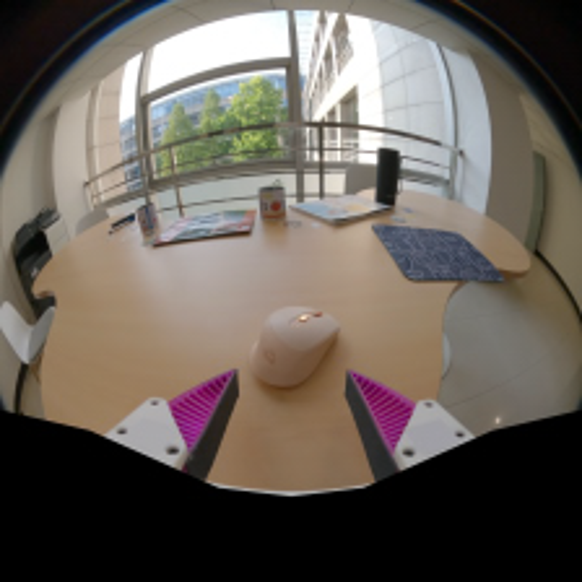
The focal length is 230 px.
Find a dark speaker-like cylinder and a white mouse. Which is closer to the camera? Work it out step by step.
Dark speaker-like cylinder: pixel (388, 159), depth ≈ 62.9 cm
White mouse: pixel (292, 341), depth ≈ 21.2 cm
Depths: 21.2 < 62.9
Closer to the camera: white mouse
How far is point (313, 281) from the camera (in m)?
0.355
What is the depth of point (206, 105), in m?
1.363
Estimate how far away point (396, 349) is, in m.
0.240
